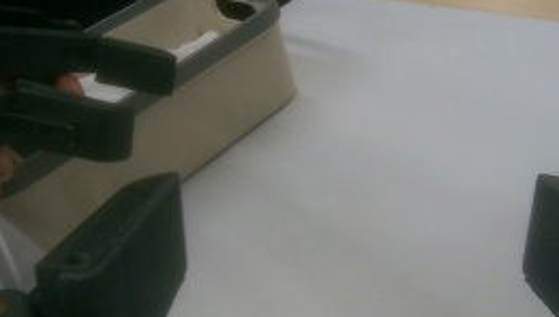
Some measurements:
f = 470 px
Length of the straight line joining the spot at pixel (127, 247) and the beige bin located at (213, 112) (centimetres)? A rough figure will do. ~30 centimeters
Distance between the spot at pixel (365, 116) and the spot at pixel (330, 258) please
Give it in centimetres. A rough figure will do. ~14 centimeters
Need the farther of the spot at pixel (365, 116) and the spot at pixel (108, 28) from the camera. The spot at pixel (108, 28)
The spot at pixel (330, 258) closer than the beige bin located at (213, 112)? Yep
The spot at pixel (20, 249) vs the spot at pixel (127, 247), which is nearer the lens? The spot at pixel (127, 247)
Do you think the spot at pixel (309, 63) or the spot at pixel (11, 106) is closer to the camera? The spot at pixel (11, 106)
